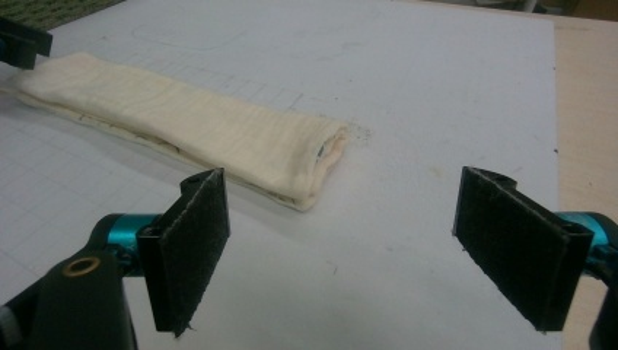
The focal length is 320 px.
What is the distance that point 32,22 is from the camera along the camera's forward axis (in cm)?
40.4

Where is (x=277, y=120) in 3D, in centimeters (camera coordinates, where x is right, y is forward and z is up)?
(-2.2, 22.7, 4.0)

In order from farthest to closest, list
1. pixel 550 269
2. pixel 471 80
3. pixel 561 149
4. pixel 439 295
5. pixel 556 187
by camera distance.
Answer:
1. pixel 471 80
2. pixel 561 149
3. pixel 556 187
4. pixel 439 295
5. pixel 550 269

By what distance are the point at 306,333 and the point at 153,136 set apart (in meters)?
0.177

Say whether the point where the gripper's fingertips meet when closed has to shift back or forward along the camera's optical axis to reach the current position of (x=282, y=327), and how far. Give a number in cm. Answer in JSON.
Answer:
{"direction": "forward", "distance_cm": 3.3}

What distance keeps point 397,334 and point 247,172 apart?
120mm

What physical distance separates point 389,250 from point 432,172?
67 millimetres

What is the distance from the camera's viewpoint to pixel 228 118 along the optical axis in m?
0.231

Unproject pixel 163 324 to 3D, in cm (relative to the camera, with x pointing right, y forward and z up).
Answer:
(-3.2, 6.9, -3.3)

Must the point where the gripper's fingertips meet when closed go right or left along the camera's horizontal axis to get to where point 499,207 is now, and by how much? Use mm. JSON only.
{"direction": "right", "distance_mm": 41}

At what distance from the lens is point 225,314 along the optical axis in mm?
150

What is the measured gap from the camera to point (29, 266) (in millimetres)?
174

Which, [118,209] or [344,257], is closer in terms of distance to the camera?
[344,257]

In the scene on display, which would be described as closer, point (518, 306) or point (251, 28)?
point (518, 306)

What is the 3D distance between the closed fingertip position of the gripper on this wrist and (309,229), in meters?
0.073

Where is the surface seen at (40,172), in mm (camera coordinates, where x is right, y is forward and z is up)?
(-193, 226, 2)

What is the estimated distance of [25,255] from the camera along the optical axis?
17.8cm

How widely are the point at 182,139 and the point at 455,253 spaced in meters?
0.178

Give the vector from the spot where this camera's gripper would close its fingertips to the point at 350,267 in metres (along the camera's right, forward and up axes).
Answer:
(0.013, 0.052, -0.039)

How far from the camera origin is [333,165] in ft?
0.703

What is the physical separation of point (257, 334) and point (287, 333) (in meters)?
0.014

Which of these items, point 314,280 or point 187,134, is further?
point 187,134

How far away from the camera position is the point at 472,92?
10.53 inches

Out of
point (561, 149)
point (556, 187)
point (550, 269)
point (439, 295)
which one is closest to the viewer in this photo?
point (550, 269)

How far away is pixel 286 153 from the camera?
20.3cm

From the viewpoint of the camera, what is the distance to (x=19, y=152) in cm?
24.4

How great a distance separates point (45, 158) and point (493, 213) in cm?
29.1
